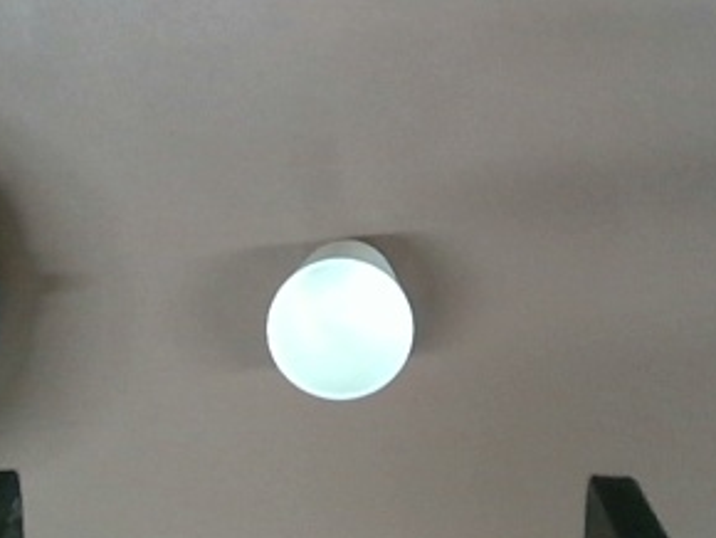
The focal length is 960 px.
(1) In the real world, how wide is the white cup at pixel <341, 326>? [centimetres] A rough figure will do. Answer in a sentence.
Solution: The white cup at pixel <341, 326> is approximately 8 centimetres in width.
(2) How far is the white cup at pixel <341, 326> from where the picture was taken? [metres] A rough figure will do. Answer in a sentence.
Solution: The range from the camera to the white cup at pixel <341, 326> is 0.50 metres.
